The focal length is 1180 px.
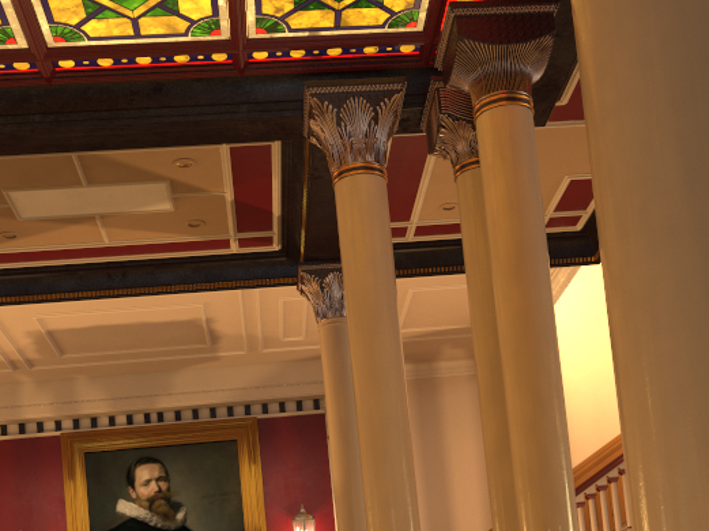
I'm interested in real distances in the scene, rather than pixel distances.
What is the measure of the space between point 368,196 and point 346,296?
0.66 m

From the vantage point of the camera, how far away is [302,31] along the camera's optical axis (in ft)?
27.1

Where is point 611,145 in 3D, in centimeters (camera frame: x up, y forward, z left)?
(21, 221, -45)

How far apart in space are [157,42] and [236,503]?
8.43 metres

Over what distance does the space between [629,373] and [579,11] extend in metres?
0.70

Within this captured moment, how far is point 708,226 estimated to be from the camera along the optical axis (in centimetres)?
205

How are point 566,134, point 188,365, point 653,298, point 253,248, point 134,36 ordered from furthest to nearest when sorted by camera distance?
point 188,365
point 253,248
point 566,134
point 134,36
point 653,298

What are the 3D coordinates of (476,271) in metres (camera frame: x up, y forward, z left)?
(-0.04, 8.08, -0.81)

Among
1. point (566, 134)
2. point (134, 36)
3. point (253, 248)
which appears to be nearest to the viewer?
point (134, 36)

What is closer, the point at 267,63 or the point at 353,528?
the point at 267,63

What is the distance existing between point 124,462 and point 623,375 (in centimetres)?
1404

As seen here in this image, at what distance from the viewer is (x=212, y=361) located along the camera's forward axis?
606 inches

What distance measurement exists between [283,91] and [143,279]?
143 inches

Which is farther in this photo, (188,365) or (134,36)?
(188,365)

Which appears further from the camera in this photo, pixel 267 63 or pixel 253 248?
pixel 253 248

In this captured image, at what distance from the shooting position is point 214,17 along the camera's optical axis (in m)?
8.01

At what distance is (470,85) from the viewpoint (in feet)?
25.3

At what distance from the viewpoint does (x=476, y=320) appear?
26.3ft

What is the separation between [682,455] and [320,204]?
820 centimetres

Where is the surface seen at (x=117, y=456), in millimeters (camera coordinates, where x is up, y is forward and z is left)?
(-2453, 15539, 3085)

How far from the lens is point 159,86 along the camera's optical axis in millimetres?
8560

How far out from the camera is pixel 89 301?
12.8 meters

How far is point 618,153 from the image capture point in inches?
86.2
